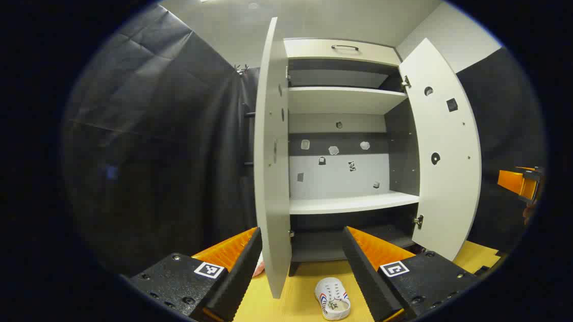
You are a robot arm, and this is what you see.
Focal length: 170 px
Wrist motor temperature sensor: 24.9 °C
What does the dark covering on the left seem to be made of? Black fabric or plastic sheeting
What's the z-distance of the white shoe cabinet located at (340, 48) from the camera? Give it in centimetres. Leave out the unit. 50.9
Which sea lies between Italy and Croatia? The Adriatic Sea lies between Italy and Croatia.
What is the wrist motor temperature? 24.9 °C
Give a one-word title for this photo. Cupboard
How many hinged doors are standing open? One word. Two
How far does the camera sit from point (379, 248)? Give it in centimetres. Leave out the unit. 9.5
